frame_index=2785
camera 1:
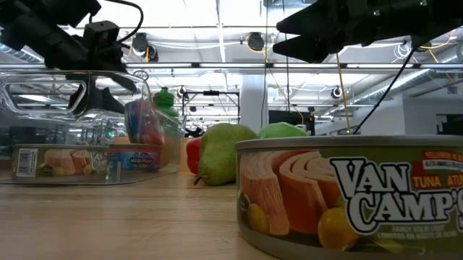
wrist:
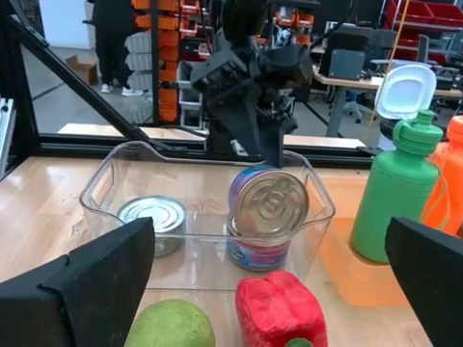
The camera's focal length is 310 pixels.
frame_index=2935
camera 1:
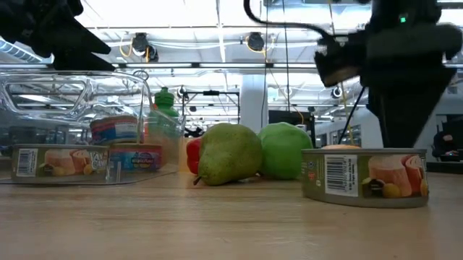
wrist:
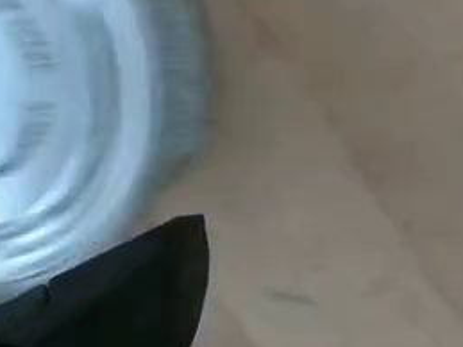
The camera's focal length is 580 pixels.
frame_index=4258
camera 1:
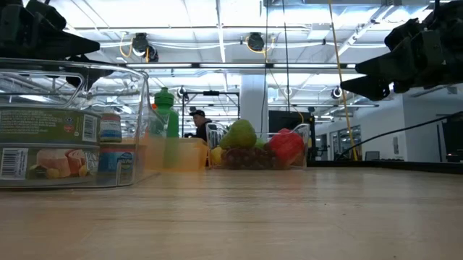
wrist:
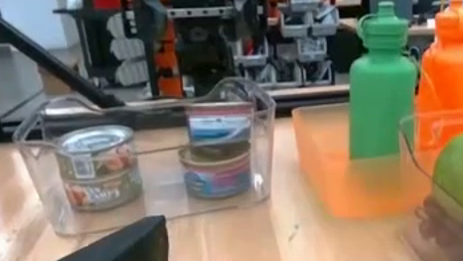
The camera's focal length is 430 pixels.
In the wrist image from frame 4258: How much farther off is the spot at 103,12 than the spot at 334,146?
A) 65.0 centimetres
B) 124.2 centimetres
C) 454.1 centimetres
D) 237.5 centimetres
D
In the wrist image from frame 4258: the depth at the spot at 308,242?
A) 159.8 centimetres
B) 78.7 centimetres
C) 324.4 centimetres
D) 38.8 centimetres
D
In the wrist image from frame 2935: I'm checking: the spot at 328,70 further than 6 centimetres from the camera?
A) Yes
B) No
A
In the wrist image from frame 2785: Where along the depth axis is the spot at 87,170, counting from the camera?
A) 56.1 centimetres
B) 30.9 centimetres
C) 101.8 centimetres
A
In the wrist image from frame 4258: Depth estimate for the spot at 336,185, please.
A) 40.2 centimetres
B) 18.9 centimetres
A
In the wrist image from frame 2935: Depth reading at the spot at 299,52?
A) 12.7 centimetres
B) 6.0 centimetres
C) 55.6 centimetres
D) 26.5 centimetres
A
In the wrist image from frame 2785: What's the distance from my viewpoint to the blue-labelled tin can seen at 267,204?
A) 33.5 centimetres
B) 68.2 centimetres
A
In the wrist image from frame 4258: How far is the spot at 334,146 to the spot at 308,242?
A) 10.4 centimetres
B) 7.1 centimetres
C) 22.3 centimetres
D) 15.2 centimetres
C
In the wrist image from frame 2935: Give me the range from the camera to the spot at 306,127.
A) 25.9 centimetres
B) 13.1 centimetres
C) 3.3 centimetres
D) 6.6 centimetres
B
